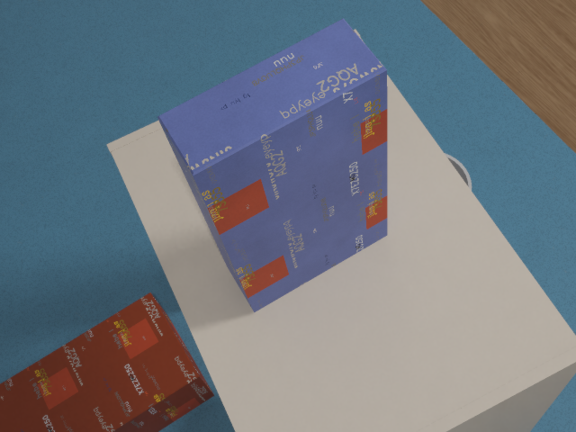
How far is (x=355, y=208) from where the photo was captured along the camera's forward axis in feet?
1.33

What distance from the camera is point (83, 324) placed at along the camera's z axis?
0.77 m

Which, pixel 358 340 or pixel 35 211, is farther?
pixel 35 211

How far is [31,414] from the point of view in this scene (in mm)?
664

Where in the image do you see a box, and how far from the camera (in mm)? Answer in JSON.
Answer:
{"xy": [290, 161], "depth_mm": 334}

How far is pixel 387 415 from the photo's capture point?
40.7 cm

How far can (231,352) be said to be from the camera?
1.424 feet

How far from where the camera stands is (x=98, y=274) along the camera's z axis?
2.616ft

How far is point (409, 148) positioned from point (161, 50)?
529 mm

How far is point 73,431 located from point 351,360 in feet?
1.10

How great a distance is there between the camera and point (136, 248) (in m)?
0.81

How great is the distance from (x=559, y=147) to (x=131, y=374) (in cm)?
49.4

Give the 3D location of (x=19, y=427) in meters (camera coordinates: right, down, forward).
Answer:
(-0.234, 0.184, 0.660)

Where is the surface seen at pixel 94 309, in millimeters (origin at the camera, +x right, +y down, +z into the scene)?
(-199, 96, 779)

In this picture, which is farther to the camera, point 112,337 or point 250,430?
point 112,337

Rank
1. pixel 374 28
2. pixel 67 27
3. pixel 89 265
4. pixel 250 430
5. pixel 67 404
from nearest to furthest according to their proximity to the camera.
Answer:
pixel 250 430 < pixel 67 404 < pixel 89 265 < pixel 374 28 < pixel 67 27

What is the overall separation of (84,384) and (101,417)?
0.04m

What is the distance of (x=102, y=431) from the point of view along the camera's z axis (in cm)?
65.0
